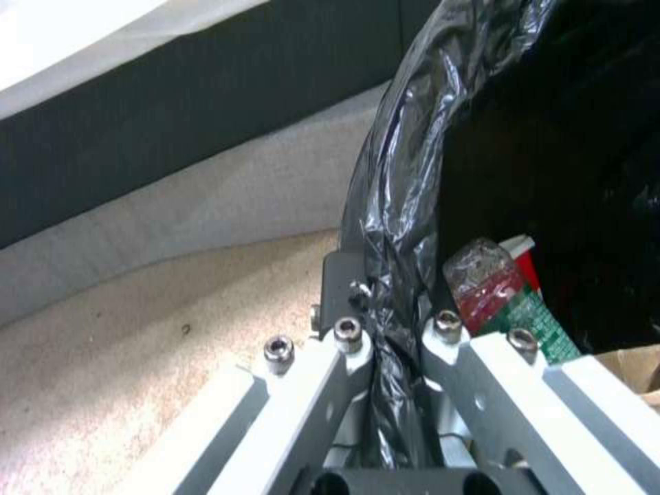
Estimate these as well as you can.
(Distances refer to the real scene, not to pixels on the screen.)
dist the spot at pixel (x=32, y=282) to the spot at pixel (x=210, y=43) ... 56.6 centimeters.
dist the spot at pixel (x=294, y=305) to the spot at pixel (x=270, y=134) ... 20.6 centimeters.
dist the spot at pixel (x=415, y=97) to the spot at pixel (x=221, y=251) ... 59.2 centimeters.
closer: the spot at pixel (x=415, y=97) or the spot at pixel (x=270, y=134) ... The spot at pixel (x=415, y=97).
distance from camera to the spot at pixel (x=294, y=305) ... 54.7 centimeters.
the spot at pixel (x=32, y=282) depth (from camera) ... 65.0 centimeters.
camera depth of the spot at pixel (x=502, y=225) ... 23.0 centimeters.
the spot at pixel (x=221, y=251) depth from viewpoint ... 65.2 centimeters.
